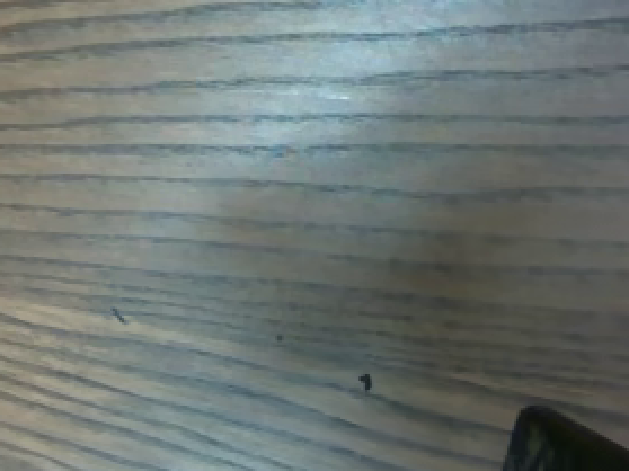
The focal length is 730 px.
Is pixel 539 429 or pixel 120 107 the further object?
pixel 120 107

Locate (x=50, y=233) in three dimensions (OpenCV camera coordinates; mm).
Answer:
(-80, 0, 214)

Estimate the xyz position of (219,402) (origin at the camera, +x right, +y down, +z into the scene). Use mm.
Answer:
(-28, 48, 216)

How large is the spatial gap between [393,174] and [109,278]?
87mm

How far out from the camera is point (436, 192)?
0.647 ft

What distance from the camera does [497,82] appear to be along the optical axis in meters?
0.19

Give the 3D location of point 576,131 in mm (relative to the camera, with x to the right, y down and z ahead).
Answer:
(61, -25, 190)

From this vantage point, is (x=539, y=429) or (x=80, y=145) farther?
(x=80, y=145)

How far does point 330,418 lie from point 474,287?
53mm

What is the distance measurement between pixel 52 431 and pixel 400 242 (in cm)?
12.3

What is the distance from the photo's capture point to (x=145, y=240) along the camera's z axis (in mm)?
210

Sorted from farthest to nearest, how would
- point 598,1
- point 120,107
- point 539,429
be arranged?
1. point 120,107
2. point 598,1
3. point 539,429

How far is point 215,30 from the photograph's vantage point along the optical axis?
197mm

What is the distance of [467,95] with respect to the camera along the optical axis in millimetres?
192

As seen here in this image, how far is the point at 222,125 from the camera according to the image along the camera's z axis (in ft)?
0.66

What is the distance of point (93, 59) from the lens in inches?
7.98

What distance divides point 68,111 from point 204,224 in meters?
0.05

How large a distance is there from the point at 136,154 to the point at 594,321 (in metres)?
0.12

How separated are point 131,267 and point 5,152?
5.4 cm

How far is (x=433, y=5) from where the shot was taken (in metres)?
0.19

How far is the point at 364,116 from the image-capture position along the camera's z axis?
0.20 metres

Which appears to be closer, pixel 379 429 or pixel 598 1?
pixel 598 1

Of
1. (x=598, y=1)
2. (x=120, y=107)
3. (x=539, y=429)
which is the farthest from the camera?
(x=120, y=107)
